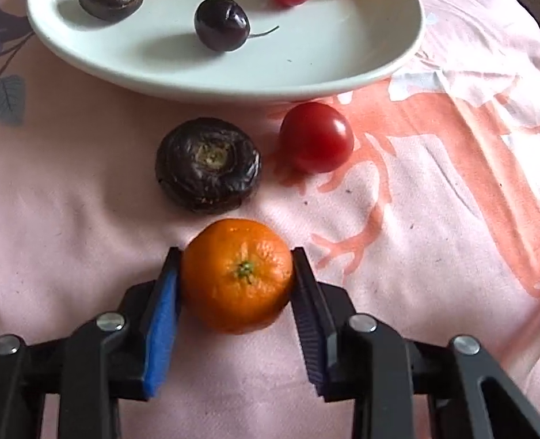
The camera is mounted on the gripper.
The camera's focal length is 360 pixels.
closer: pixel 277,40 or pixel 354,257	pixel 354,257
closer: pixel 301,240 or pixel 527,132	pixel 301,240
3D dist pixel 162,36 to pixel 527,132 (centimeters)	25.0
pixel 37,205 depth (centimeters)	12.8
